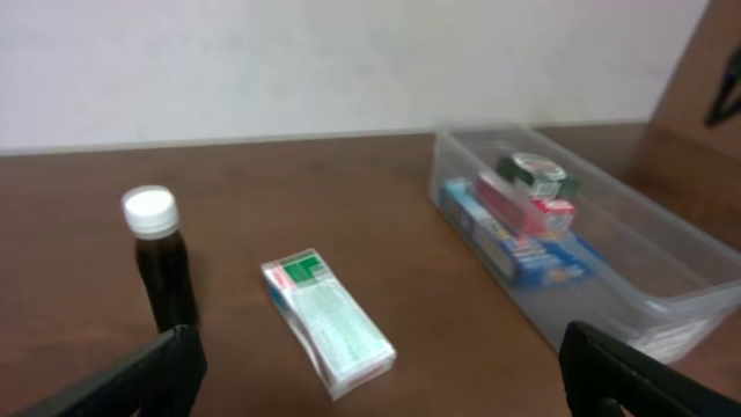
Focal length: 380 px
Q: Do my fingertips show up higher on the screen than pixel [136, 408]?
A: yes
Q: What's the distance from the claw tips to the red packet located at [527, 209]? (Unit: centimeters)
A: ~25.6cm
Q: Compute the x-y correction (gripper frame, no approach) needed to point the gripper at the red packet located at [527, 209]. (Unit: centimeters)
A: 12.9cm to the right, 6.6cm down
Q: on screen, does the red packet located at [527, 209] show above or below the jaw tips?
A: above
